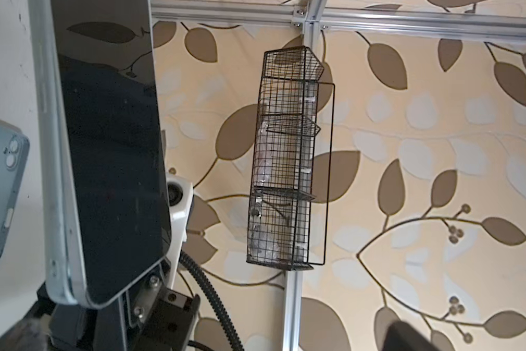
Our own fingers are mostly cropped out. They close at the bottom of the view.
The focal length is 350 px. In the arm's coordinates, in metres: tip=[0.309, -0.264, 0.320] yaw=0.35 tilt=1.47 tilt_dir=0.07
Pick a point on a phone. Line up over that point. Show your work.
Phone: pixel (109, 133)
Going straight down, the gripper lands: left of the image
Offset right in the image ≈ 0.077 m
Offset up in the image ≈ -0.002 m
Image right, in the arm's axes = (cos(yaw), sin(yaw)) = (cos(0.35), sin(0.35)) = (0.939, 0.343)
Image up, in the arm's axes = (-sin(yaw), cos(yaw)) = (-0.343, 0.939)
Move = offset right × image right + offset up × image up = 0.077 × (0.939, 0.343) + (-0.002) × (-0.343, 0.939) = (0.073, 0.025) m
Target = tip + move = (0.309, -0.264) + (0.073, 0.025) = (0.382, -0.239) m
Length of the move = √(0.073² + 0.025²) = 0.077 m
Lined up already (within 0.02 m)? 0.077 ≥ 0.02, so no
